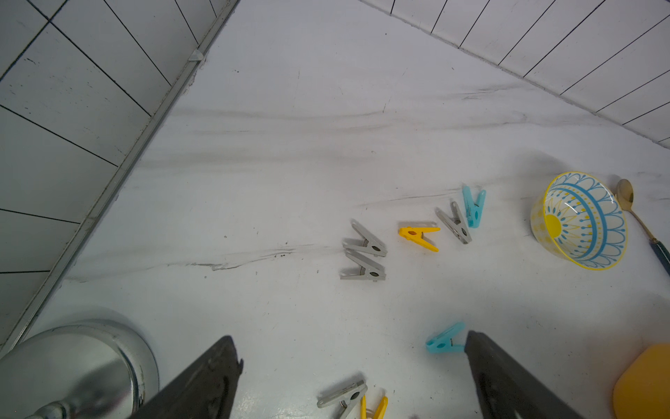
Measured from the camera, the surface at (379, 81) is 36.0 cm away.
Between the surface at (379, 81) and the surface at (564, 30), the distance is 28.9 cm.
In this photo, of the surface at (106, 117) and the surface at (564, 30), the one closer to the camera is the surface at (106, 117).
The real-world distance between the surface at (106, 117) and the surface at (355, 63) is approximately 33.3 cm.
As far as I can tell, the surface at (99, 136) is 28.7 cm from the camera.
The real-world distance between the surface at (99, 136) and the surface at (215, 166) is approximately 13.9 cm.
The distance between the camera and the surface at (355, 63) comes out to 36.1 cm.
